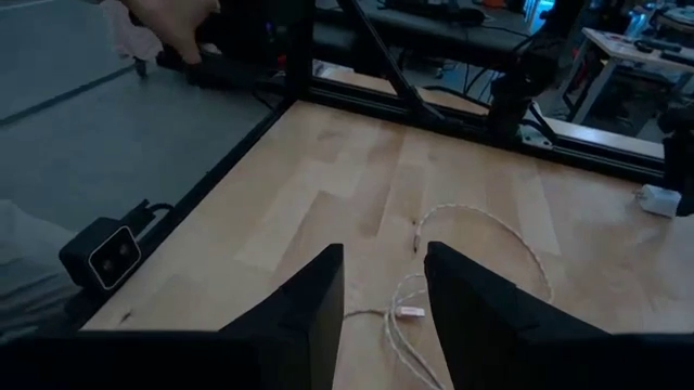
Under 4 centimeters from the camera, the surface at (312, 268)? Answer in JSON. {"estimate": false}
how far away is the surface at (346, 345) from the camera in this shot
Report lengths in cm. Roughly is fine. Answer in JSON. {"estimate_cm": 29}
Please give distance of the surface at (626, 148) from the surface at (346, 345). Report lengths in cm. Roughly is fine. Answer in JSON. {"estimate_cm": 64}
